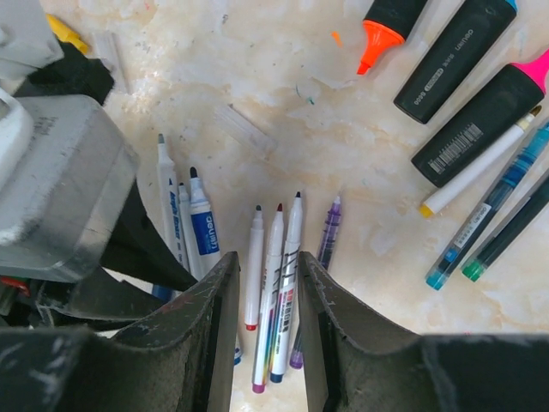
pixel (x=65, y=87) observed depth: 8.7 centimeters.
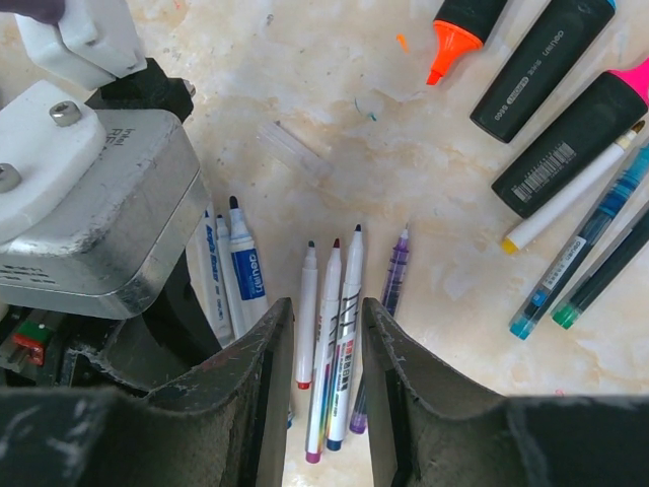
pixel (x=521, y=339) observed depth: 22.4 centimeters.
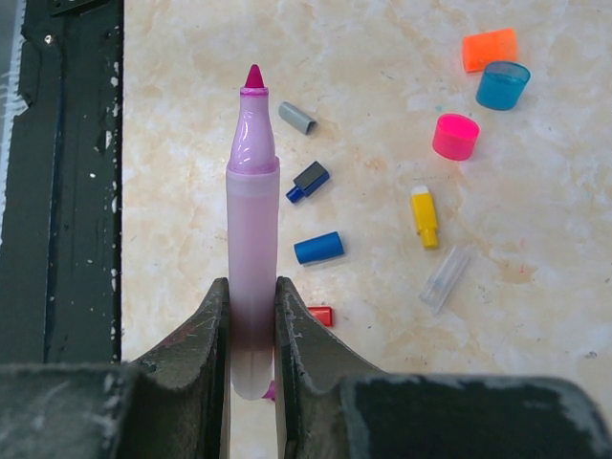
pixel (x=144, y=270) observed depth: 31.4 centimeters.
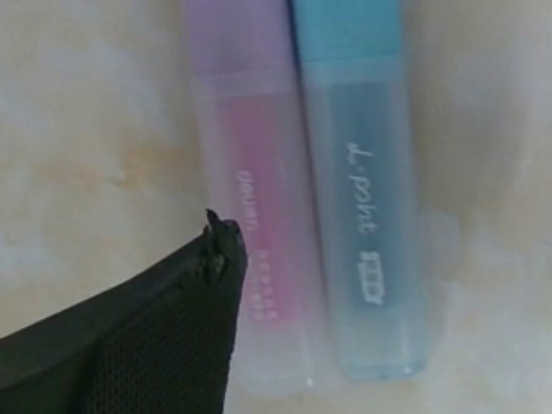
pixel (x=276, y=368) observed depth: 19.3 centimeters.
